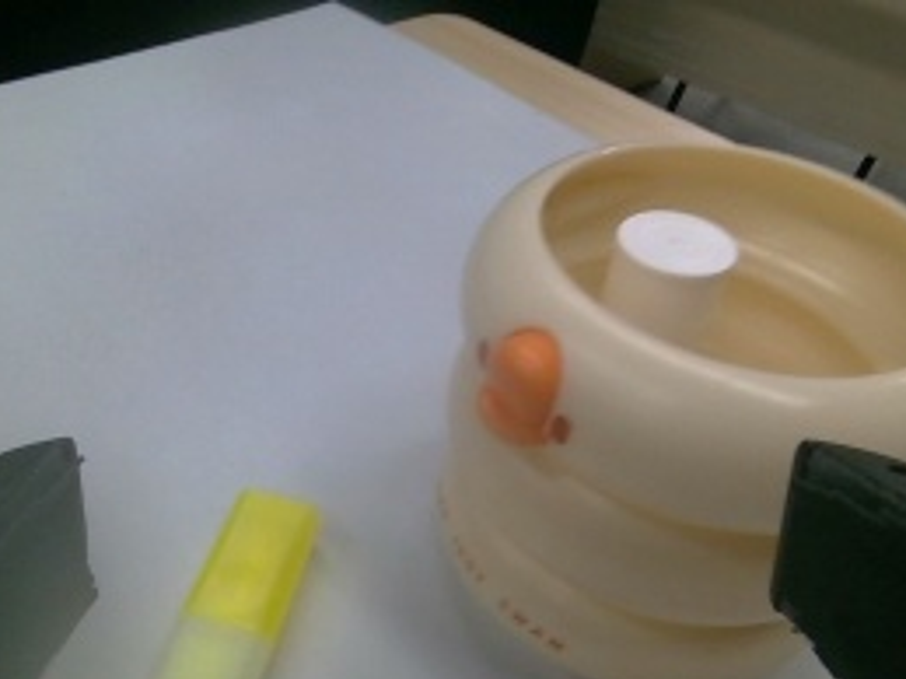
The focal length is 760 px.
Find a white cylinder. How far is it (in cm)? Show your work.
Pixel: (673, 264)
Opposite edges: (616, 249), (715, 293)
Size in the image = sqrt((715 - 616)**2 + (293 - 249)**2) = 108 px
True size ~ 2.2 cm
Distance from the camera = focal length * true size / size in the image = 760 * 2.2 / 108 = 15.5 cm
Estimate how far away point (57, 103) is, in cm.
40.2
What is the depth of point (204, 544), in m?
0.213
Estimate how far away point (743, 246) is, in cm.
18.2
